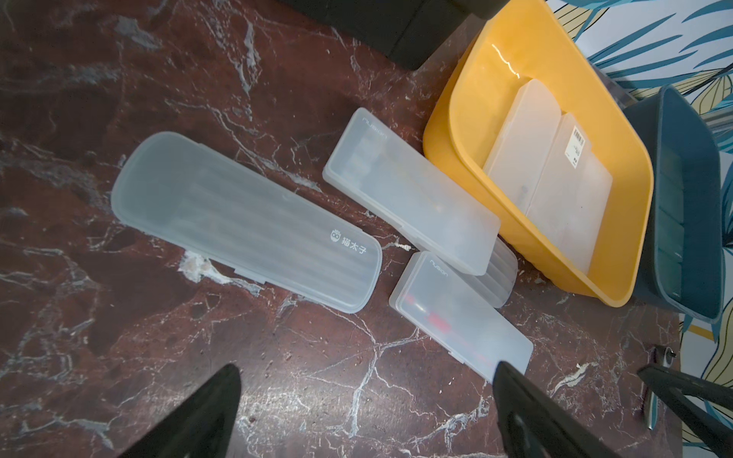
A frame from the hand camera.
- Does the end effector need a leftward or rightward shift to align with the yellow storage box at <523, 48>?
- Right
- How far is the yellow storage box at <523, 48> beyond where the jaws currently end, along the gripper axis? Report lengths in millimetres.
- 358 mm
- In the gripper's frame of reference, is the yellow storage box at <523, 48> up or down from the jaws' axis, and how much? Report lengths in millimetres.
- 135 mm up
